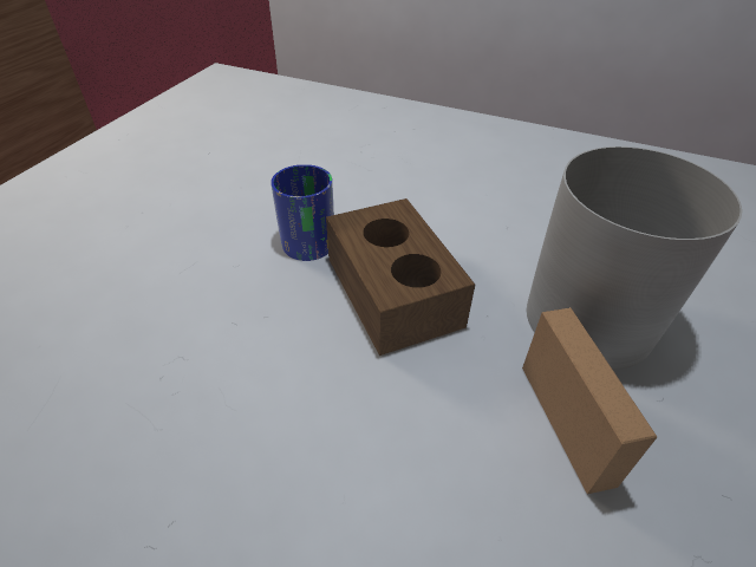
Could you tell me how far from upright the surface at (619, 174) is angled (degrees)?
1

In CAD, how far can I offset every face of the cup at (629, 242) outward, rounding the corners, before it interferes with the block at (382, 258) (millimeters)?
46

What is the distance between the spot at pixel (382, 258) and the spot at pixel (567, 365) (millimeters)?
142

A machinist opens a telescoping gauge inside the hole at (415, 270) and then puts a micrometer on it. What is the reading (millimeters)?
35

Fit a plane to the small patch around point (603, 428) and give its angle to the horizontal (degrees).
90

